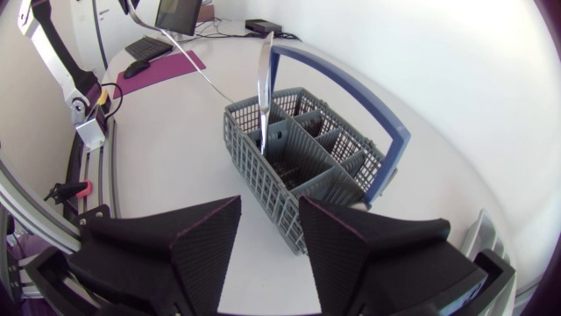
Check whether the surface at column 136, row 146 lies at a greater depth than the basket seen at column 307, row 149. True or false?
True
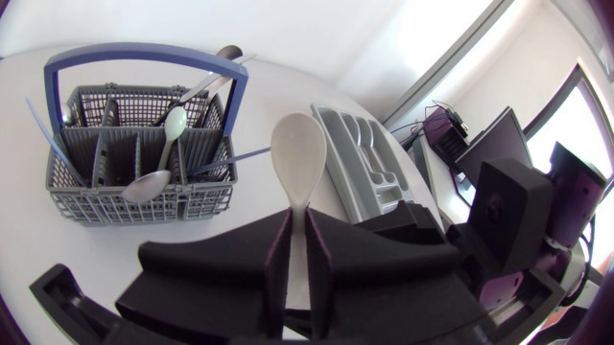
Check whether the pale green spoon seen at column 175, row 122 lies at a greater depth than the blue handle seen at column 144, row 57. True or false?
True
